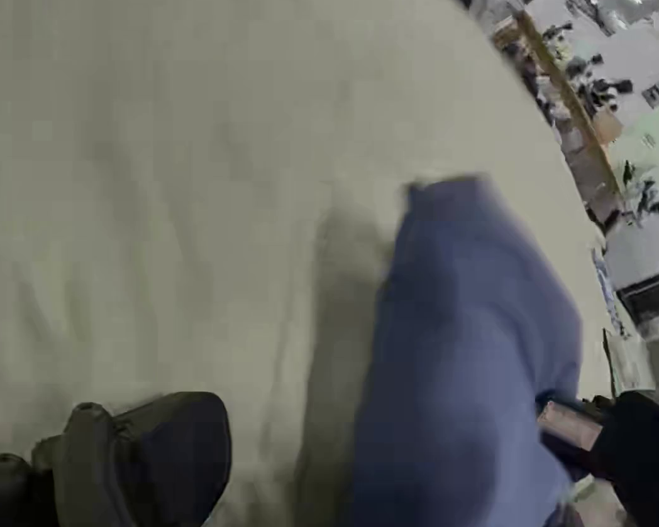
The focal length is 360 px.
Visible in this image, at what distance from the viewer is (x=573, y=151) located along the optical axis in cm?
384.5

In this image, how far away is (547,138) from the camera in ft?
2.892

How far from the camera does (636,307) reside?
4.736 metres

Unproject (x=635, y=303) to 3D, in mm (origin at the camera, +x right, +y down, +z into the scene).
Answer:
(5183, 870, 4611)

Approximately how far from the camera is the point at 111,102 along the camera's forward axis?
0.111 m

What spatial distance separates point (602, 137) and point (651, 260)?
270.1cm

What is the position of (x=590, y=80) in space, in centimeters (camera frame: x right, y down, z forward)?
(375.0, -270.9, 380.0)

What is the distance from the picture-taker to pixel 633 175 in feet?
9.868

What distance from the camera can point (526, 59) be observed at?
4801 mm

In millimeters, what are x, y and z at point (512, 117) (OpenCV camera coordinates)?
(338, -276, 574)

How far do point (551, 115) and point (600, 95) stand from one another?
69.8 cm

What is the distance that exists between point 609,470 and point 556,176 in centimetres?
76.3

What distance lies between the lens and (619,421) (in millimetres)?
145

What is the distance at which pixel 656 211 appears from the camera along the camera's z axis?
274.7 centimetres

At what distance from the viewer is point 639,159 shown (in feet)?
11.344

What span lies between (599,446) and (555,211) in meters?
0.507

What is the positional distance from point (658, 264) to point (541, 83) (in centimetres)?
320.3
